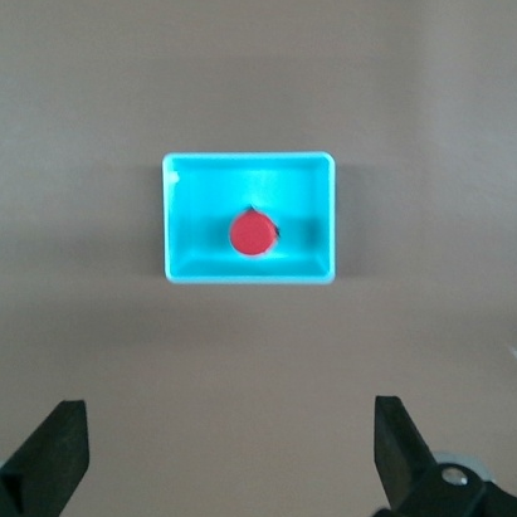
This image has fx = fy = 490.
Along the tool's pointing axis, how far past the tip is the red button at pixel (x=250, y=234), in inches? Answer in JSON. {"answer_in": 10}
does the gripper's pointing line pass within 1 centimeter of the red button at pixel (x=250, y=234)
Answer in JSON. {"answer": false}
